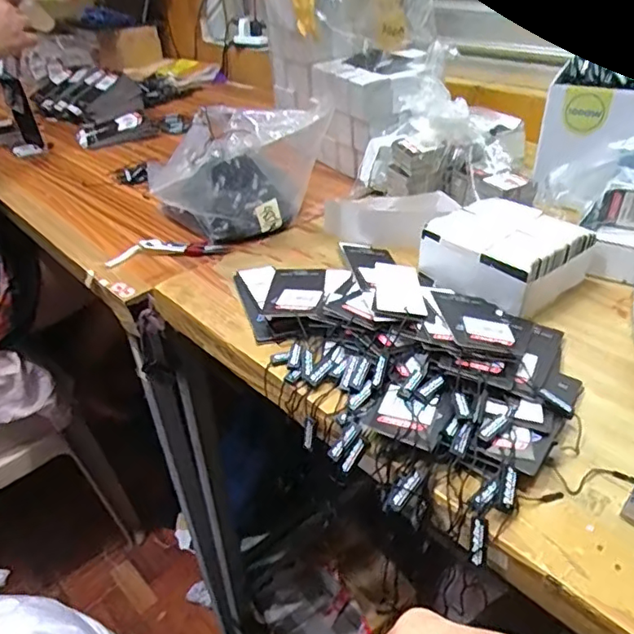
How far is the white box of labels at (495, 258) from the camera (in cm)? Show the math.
Opposite edges: (425, 223), (579, 283)
True size: about 15.0 cm
Size in the image = sqrt((579 - 425)^2 + (283 - 223)^2) = 165 px
Focal length: about 560 px
Distance = focal length * true size / size in the image = 560 * 15.0 / 165 = 50.9 cm
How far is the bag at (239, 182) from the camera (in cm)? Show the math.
Opposite edges: (146, 169), (313, 168)
True size: about 17.5 cm
Size in the image = sqrt((313 - 146)^2 + (169 - 168)^2) = 167 px
Distance = focal length * true size / size in the image = 560 * 17.5 / 167 = 58.7 cm
